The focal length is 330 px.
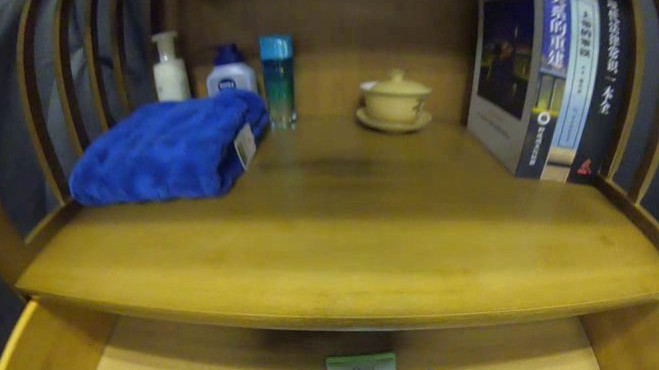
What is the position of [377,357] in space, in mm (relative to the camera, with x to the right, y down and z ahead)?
(38, 155, 222)

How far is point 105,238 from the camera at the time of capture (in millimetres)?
216

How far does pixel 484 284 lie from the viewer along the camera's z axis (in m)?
0.157

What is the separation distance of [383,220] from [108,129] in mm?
320

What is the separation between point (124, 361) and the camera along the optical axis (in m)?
0.217

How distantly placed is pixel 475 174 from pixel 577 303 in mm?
172

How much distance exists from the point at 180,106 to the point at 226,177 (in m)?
0.159

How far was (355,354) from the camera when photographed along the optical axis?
0.230m

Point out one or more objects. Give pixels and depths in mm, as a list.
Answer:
- countertop [346, 262]: 180 mm
- lidded cup [394, 97]: 343 mm
- folded blue towel [162, 153]: 242 mm

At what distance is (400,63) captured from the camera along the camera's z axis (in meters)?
0.410

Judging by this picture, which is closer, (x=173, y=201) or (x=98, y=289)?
(x=98, y=289)

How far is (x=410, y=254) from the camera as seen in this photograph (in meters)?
0.183

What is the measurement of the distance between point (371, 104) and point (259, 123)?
0.128 m

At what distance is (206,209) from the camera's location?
0.242m

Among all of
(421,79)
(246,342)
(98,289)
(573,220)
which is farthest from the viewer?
(421,79)

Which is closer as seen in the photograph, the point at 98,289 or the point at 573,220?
the point at 98,289

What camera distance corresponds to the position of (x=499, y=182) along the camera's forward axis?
27.0cm

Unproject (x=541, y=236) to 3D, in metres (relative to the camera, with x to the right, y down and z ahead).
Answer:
(0.150, 0.034, 0.195)
